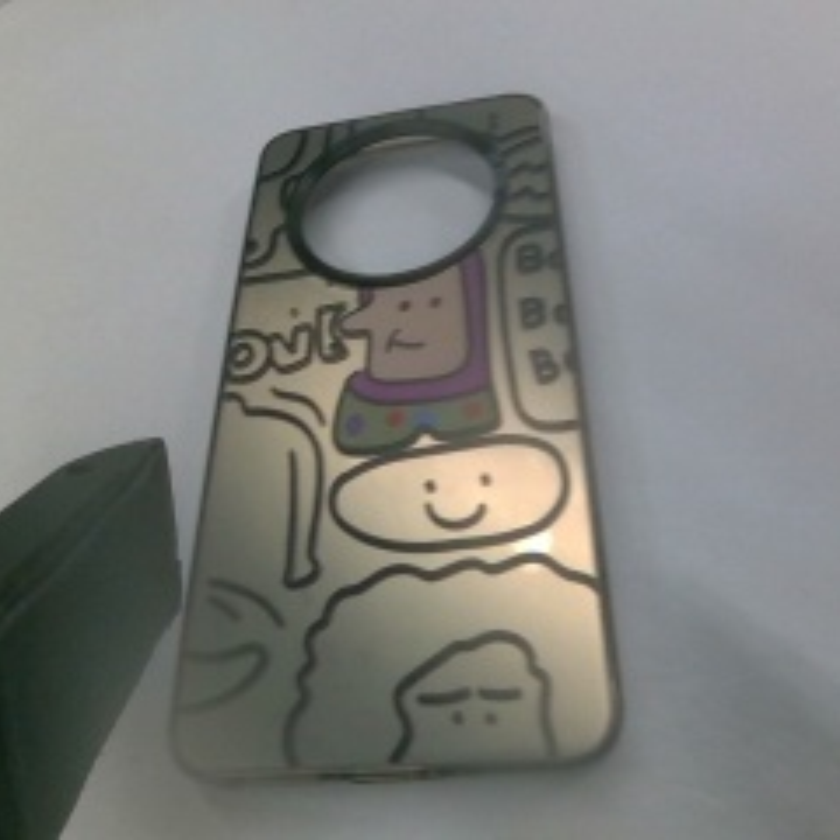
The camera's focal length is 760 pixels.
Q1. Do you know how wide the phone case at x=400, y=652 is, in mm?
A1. 78 millimetres

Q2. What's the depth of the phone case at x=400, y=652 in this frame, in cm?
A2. 13.5 centimetres

